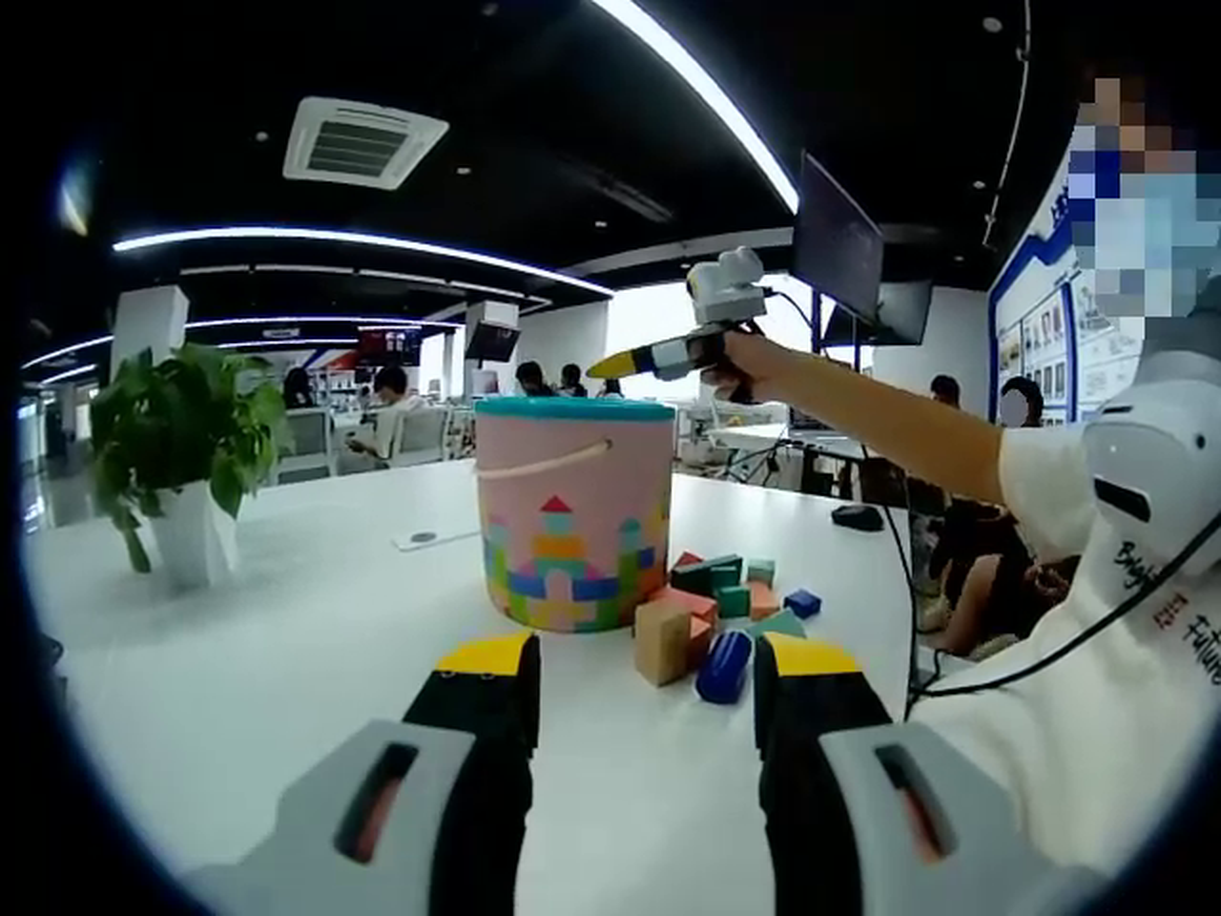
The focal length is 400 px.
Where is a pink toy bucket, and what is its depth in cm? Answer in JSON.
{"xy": [575, 468], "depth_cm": 31.0}
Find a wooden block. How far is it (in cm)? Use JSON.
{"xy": [662, 624], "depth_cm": 26.0}
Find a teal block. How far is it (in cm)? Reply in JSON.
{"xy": [783, 621], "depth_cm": 33.3}
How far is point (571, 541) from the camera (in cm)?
32.2
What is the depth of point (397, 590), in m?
0.367
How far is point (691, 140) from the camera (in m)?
2.223
